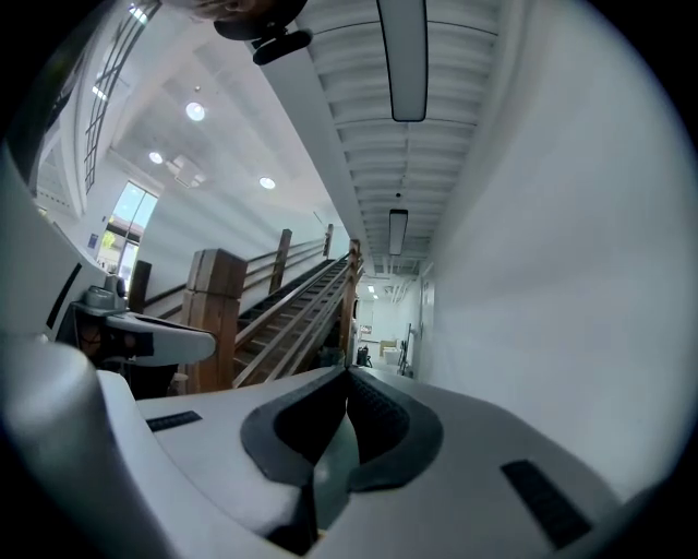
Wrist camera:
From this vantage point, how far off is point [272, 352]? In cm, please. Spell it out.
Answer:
Eighty-three centimetres
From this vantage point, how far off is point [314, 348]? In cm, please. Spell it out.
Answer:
One hundred sixty-seven centimetres
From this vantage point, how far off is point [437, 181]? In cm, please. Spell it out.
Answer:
One hundred sixty-two centimetres
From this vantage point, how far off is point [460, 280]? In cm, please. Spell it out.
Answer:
One hundred fifty-one centimetres
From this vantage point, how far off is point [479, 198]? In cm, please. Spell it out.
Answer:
One hundred seven centimetres
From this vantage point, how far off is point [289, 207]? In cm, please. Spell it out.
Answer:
Three hundred thirty-eight centimetres
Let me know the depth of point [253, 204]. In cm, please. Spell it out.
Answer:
Two hundred thirty-one centimetres
